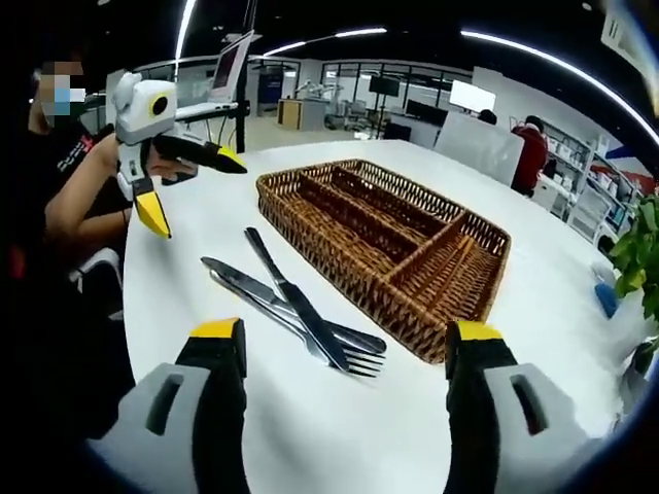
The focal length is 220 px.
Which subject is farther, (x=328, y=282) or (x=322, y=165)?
(x=322, y=165)

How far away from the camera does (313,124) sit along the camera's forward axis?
14.035 feet

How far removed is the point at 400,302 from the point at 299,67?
6437 millimetres

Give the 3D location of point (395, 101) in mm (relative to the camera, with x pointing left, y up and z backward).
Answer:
(-1280, 2974, -4284)

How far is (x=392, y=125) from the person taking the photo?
3.39 m

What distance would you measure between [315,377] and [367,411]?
0.05m

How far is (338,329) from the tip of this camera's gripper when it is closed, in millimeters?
68

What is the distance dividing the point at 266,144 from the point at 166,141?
10.870 ft

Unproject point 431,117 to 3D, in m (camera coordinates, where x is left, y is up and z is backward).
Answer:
(-1.620, 1.993, -3.250)

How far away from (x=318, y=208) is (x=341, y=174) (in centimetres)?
10.0

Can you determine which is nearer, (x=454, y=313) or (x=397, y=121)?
(x=454, y=313)

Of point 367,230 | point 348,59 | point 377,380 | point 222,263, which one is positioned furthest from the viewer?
point 348,59

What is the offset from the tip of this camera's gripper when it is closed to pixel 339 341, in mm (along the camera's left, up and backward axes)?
(12, -42, -47)

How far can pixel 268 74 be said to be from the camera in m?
4.49

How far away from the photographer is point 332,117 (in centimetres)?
449.2

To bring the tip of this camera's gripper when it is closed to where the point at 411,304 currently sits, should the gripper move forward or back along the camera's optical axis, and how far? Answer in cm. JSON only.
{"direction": "forward", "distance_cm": 3.1}

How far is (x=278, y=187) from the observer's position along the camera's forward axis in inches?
14.08

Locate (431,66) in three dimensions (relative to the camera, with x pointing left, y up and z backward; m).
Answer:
(-2.010, 3.604, -3.465)

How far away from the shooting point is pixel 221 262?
22.8 cm

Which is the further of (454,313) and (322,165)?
(322,165)

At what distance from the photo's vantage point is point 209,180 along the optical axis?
0.41 m

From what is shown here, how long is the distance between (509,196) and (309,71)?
6.11m

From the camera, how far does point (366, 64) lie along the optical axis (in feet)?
13.94

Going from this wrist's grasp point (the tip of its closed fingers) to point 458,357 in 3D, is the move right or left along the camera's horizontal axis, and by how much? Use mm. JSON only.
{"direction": "right", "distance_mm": 40}

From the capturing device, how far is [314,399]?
0.423 feet

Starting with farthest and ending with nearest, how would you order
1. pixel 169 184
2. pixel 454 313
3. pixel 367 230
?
pixel 169 184, pixel 367 230, pixel 454 313

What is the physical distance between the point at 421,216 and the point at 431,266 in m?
0.08
